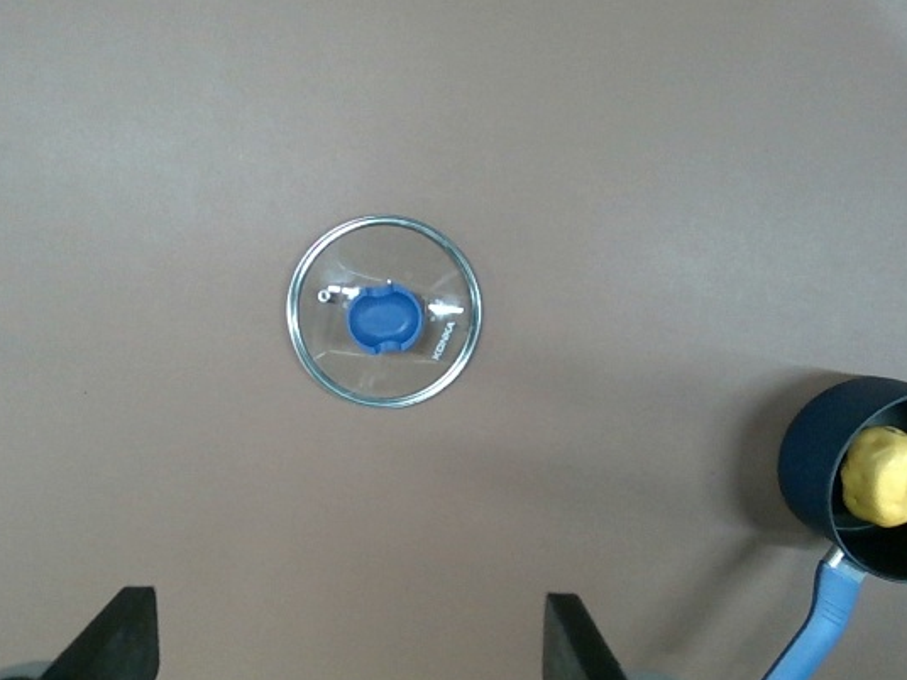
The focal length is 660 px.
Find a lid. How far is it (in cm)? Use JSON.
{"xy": [384, 298], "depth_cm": 53.3}
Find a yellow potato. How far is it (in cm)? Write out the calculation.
Pixel: (885, 467)
Opposite edges: (885, 427), (885, 526)
Span in the image = 526 − 427 = 99 px
Actual span ≈ 8.5 cm
Depth = focal length × actual span / span in the image = 660 × 8.5 / 99 = 56.7 cm
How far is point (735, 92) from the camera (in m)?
0.556
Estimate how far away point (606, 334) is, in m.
0.595
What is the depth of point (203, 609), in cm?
64.3
